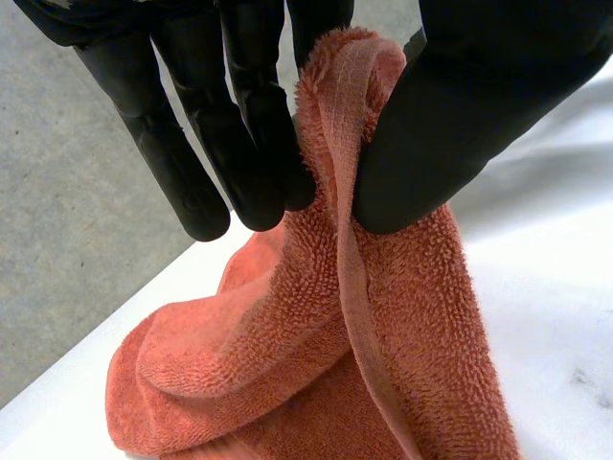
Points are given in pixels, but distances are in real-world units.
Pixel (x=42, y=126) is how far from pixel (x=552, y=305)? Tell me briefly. 71.4 centimeters
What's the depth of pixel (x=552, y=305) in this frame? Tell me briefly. 23.9 centimeters or so.
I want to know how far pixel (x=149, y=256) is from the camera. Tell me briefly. Pixel (x=149, y=256) sits about 70.2 centimeters away.
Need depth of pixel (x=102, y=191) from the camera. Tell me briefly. Estimated at 64.9 centimeters.
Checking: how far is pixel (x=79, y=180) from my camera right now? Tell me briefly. 63.0 centimeters.
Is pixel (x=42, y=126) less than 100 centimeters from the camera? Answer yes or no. yes
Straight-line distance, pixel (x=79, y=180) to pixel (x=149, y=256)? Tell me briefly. They're about 17.5 centimeters apart.
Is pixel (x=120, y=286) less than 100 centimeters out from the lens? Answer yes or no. yes
